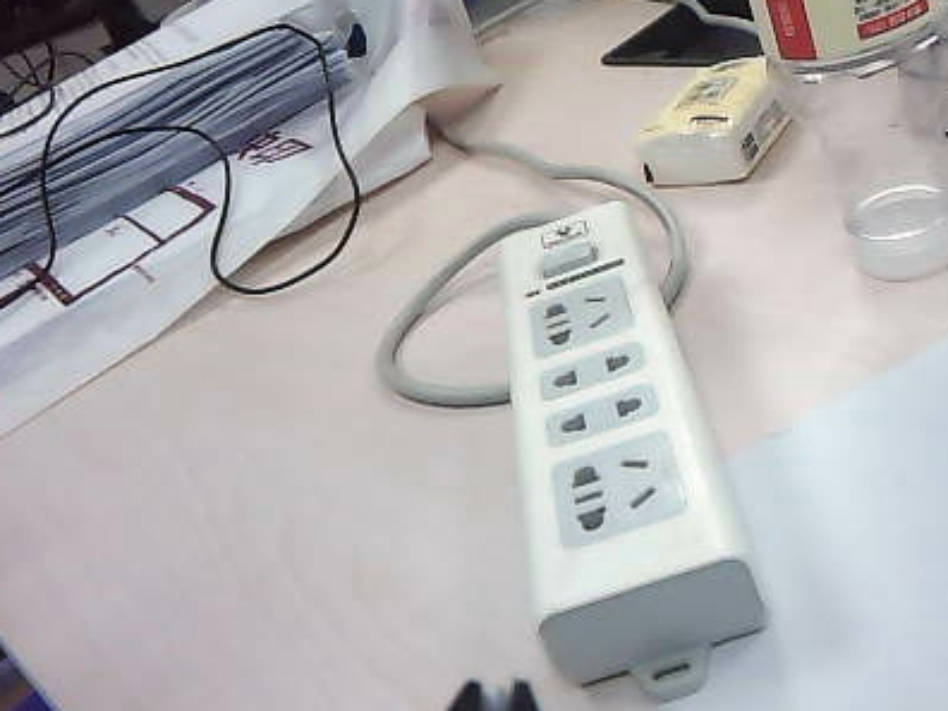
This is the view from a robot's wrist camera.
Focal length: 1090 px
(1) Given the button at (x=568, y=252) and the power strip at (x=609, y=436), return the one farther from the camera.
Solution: The button.
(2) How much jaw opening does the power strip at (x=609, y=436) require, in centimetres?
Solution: 5.5 cm.
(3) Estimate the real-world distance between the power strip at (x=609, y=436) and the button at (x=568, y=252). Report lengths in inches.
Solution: 4.2 in.
